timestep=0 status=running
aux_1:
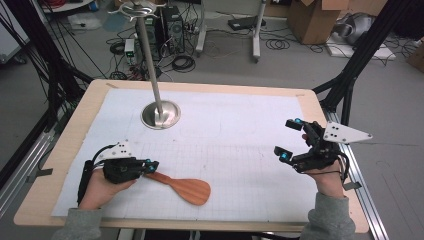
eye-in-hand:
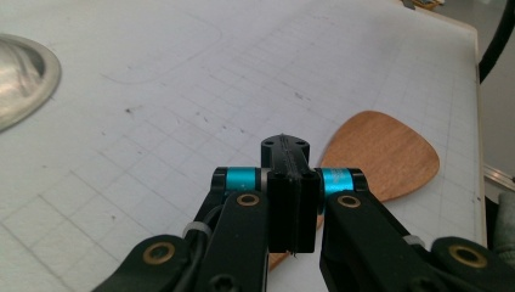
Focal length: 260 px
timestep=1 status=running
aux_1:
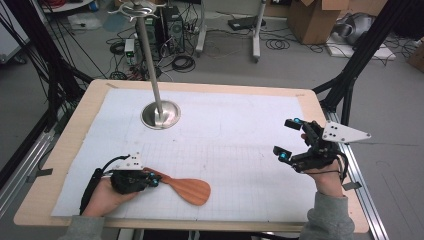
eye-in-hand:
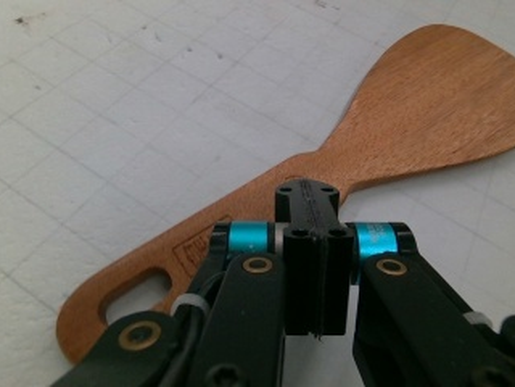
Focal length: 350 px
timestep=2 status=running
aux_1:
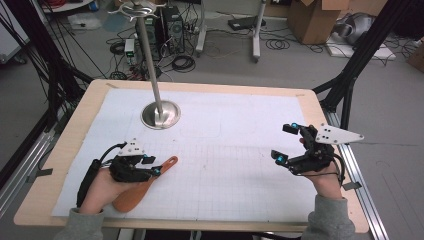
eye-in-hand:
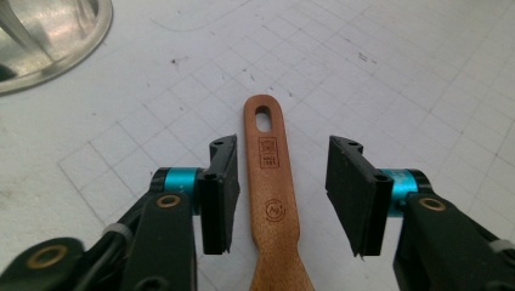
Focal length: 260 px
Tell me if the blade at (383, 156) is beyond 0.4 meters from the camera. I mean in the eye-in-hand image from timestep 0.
No
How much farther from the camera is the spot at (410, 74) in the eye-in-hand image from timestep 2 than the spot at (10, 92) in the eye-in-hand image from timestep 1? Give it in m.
0.066 meters
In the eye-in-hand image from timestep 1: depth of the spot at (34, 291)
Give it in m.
~0.102 meters
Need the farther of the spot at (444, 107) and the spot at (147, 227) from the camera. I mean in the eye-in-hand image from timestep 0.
The spot at (444, 107)
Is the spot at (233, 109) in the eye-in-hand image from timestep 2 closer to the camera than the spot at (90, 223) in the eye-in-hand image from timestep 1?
No
